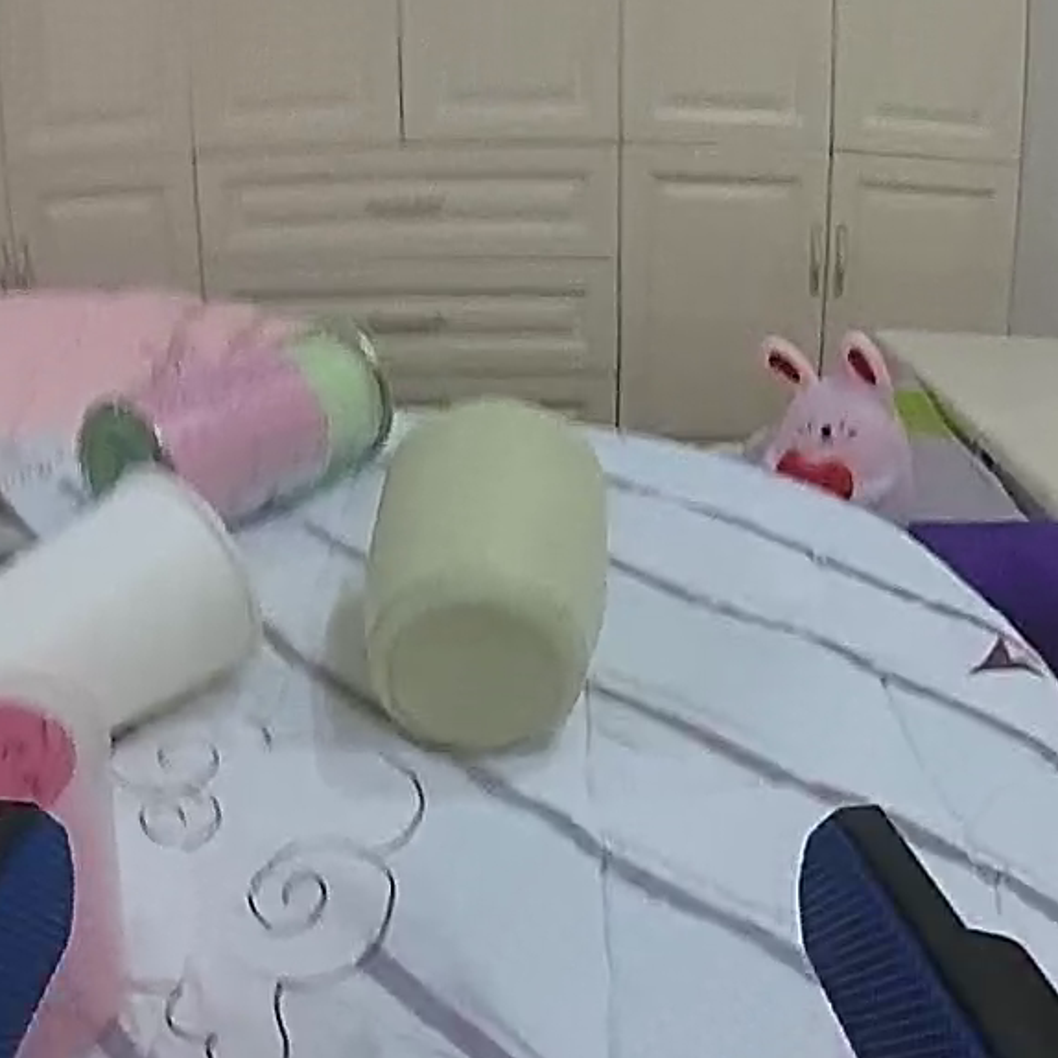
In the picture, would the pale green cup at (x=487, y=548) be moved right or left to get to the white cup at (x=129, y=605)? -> left
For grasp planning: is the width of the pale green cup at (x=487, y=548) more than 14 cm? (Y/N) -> N
